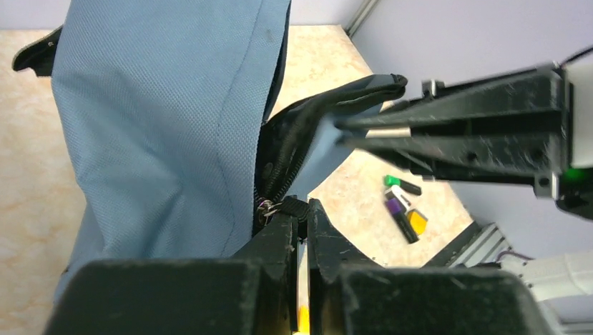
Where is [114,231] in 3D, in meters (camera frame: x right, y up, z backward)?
(-0.084, -0.030, -0.142)

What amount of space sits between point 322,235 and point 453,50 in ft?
2.852

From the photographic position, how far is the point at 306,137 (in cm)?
15.8

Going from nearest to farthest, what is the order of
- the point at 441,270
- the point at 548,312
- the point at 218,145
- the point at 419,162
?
the point at 441,270, the point at 218,145, the point at 419,162, the point at 548,312

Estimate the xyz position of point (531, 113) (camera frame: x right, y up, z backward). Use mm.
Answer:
(135, 31, -172)

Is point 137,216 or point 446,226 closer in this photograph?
point 137,216

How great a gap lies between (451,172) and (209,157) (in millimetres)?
175

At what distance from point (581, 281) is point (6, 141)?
0.840 meters

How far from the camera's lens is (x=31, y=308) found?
0.376 meters

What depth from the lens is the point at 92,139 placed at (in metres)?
0.142

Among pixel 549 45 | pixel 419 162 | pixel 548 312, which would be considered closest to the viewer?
pixel 419 162

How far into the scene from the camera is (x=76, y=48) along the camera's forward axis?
140 millimetres

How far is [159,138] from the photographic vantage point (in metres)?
0.136

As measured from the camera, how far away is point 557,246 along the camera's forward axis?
738mm

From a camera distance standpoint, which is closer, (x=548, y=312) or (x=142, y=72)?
(x=142, y=72)

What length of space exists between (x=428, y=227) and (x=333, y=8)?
0.662 meters

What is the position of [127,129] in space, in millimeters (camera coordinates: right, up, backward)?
(-77, 17, -141)

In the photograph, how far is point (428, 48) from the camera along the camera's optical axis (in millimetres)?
842

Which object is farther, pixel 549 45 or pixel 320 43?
pixel 320 43

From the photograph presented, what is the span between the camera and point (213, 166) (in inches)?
5.02

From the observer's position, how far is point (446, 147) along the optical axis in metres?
0.188

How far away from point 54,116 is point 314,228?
1.819ft

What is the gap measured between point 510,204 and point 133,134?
3.023 feet
